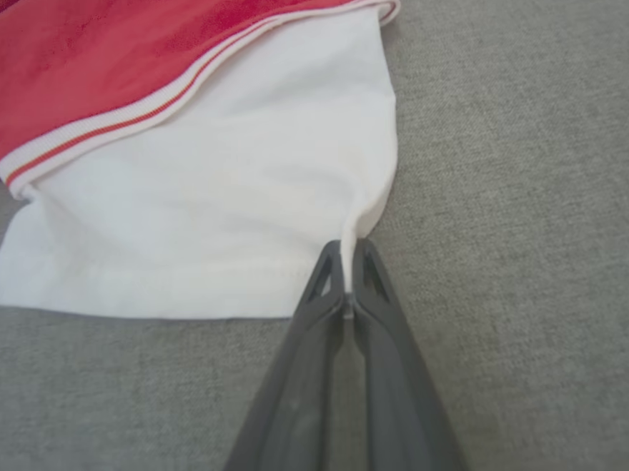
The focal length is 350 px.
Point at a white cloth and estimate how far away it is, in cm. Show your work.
Location: (178, 227)
Opposite edges: (64, 310), (394, 100)
Size in the image = √((394 − 64)² + (310 − 100)²) = 391 px
Real size ≈ 13.6 cm
Depth = focal length × real size ÷ size in the image = 350 × 13.6 ÷ 391 = 12.2 cm
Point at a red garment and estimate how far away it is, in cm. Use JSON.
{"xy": [95, 26], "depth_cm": 17.2}
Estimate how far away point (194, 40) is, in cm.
15.0
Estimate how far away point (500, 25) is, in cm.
13.7
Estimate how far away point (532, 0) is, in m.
0.141
